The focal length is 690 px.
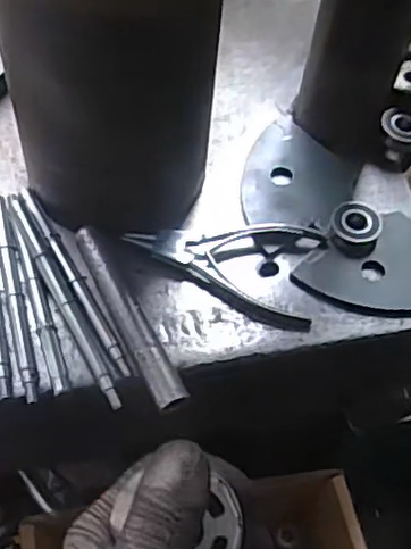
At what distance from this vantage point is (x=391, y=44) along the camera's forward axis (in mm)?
498

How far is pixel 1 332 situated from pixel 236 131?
0.24 metres

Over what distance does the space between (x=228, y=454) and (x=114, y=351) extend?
39.4 cm

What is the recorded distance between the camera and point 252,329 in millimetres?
461

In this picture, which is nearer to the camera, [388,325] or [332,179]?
[388,325]

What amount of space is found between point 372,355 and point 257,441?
0.527 ft

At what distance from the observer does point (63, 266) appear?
1.519 ft

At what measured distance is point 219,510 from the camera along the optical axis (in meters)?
0.28

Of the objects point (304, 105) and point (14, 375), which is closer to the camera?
point (14, 375)

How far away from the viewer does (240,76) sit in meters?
0.59

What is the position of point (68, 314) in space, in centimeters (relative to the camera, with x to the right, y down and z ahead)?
(-8.9, 2.6, 44.2)

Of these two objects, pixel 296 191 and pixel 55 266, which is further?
pixel 296 191

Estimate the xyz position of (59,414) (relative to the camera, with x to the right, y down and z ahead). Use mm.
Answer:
(-172, 165, 790)

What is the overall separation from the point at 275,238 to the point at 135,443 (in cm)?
40.3

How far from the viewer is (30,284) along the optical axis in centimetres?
45.7

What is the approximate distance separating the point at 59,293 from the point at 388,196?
0.821ft

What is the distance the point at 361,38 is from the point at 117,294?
232 millimetres

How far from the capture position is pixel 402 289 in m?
0.48

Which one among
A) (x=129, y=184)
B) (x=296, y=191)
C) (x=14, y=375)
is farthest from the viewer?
(x=296, y=191)

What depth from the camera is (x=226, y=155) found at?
0.54 metres

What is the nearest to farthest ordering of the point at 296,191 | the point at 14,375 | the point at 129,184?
the point at 14,375 < the point at 129,184 < the point at 296,191

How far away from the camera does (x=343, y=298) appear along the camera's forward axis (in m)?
0.47

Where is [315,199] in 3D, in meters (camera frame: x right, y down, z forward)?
(0.077, -0.052, 0.512)
